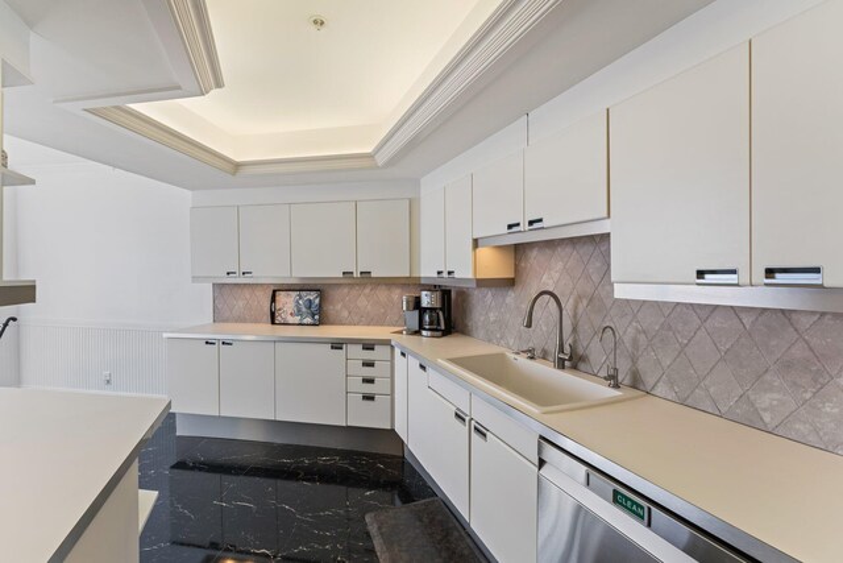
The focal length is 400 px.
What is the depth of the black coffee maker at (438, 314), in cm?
319.4
